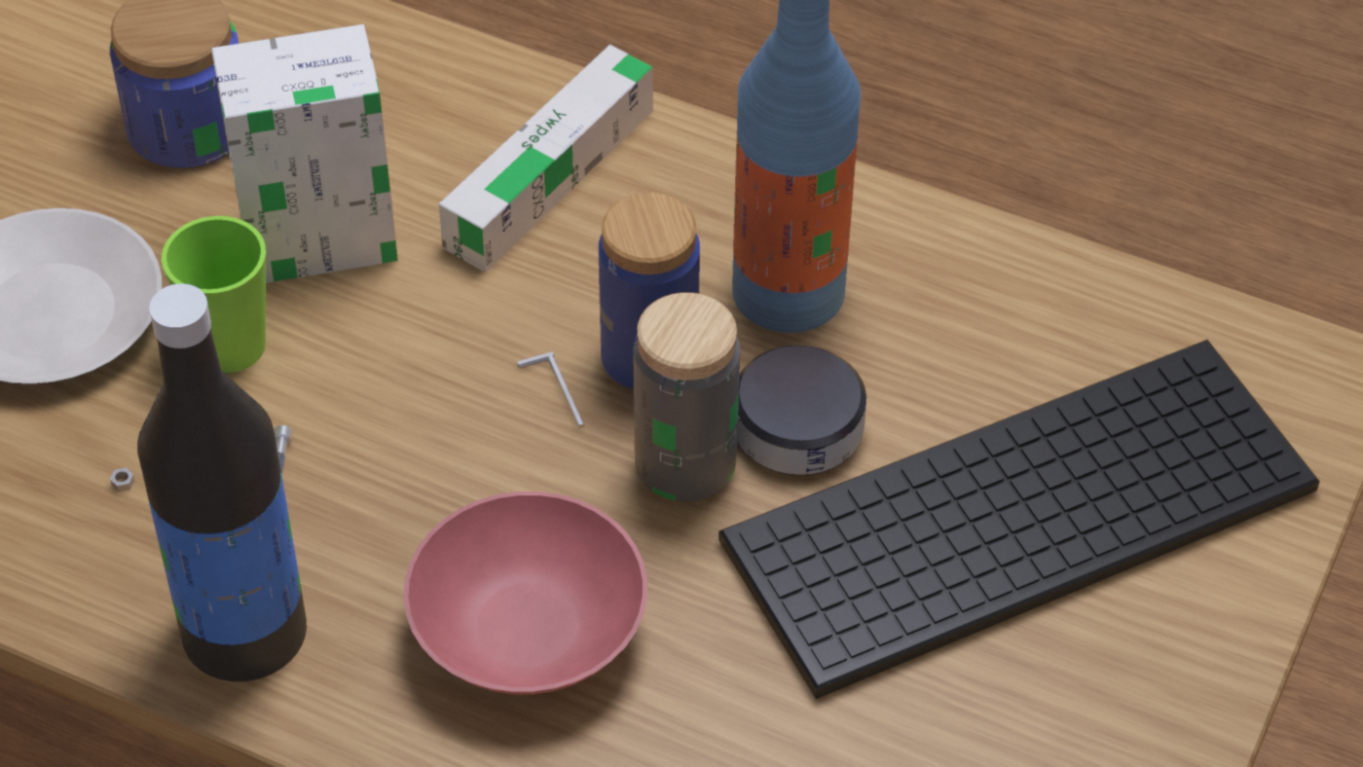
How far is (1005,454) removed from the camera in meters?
1.772

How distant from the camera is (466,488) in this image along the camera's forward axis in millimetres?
1769

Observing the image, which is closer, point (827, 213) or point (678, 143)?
point (827, 213)

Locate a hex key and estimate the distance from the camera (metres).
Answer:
[559, 381], 1.820 metres

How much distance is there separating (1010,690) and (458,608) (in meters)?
0.337

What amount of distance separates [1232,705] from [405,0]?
1.647 m

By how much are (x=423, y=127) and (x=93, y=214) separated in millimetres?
240

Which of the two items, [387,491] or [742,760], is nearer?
[742,760]

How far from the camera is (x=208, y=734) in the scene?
1.654 metres

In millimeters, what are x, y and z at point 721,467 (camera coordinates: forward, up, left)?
(1745, -52, -25)

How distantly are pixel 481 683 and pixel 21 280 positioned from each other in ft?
1.554

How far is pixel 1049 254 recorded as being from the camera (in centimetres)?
189.8

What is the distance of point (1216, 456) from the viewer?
69.60 inches

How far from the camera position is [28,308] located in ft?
6.091

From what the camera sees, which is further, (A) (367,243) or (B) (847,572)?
(A) (367,243)

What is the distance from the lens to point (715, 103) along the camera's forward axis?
296.7 centimetres

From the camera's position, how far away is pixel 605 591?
67.09 inches

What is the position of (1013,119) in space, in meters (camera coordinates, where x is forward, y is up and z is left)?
(2.955, 0.279, -0.351)
